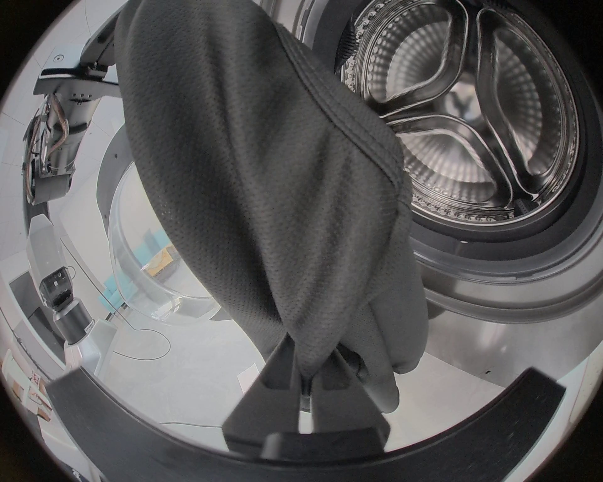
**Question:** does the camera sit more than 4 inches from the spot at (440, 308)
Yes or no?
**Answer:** yes

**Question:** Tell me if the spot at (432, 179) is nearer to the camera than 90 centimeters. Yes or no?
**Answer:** yes

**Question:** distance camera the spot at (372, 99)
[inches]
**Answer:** approx. 12.8 inches

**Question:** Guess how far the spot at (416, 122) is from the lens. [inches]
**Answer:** approx. 10.9 inches

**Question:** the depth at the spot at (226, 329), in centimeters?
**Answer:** approx. 68.2 centimeters

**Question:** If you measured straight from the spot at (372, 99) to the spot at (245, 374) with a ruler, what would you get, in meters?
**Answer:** approx. 0.926 meters

